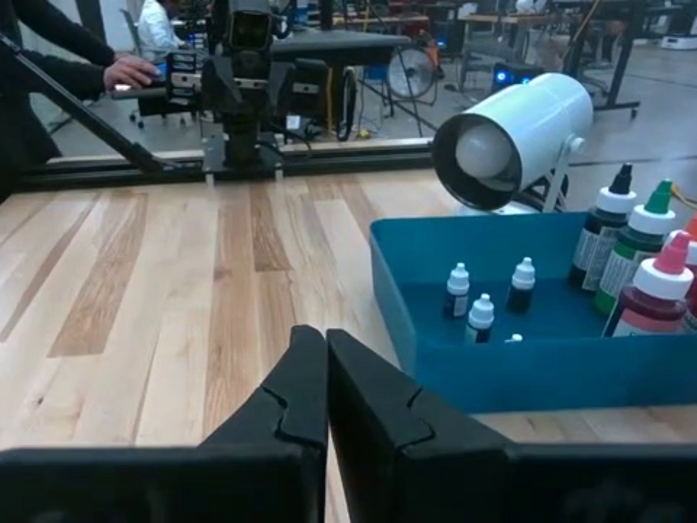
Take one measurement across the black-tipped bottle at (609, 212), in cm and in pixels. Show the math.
Physical size ≈ 11.6 cm
Endpoints: (575, 286), (631, 167)
Apparent size = √((631 - 575)² + (286 - 167)²) = 132 px
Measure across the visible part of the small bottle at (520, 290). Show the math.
Physical size ≈ 4.9 cm
Endpoints: (516, 311), (528, 257)
Apparent size = √((528 - 516)² + (311 - 257)²) = 55 px
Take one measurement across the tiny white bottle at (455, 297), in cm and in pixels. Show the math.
Physical size ≈ 4.9 cm
Endpoints: (454, 318), (459, 263)
Apparent size = √((459 - 454)² + (318 - 263)²) = 55 px
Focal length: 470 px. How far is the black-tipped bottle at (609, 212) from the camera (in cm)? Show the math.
Depth = focal length · physical size / apparent size = 470 · 11.6 / 132 = 41.3 cm
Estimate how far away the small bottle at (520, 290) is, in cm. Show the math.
Depth = focal length · physical size / apparent size = 470 · 4.9 / 55 = 41.9 cm
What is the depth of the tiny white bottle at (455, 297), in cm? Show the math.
Depth = focal length · physical size / apparent size = 470 · 4.9 / 55 = 41.9 cm
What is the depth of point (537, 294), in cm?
43.9
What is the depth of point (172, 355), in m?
0.38
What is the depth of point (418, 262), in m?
0.45
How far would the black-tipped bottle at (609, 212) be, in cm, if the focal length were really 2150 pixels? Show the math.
Depth = focal length · physical size / apparent size = 2150 · 11.6 / 132 = 188.9 cm
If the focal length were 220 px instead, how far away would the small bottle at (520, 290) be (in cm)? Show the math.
Depth = focal length · physical size / apparent size = 220 · 4.9 / 55 = 19.6 cm
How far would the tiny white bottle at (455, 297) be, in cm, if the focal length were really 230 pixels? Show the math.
Depth = focal length · physical size / apparent size = 230 · 4.9 / 55 = 20.5 cm
